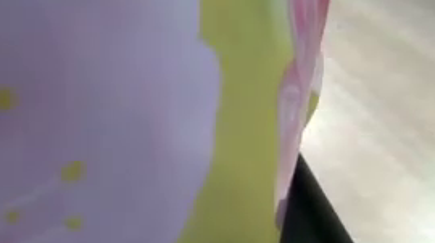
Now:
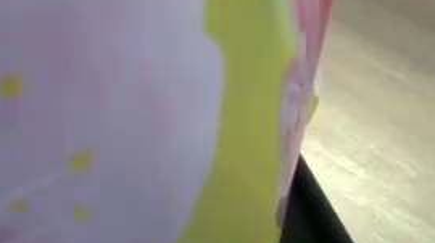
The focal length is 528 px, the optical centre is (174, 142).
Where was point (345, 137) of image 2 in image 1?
out of view
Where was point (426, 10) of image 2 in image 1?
out of view
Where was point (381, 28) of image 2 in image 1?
out of view
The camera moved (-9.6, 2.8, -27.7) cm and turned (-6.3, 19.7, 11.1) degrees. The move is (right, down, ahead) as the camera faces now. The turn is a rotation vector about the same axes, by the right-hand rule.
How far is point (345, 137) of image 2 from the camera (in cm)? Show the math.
Match in image 1: out of view, so can't triangulate
Depth by eye ≈ 54.2 cm
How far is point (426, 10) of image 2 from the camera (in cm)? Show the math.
Match in image 1: out of view, so can't triangulate
Depth by eye ≈ 57.3 cm
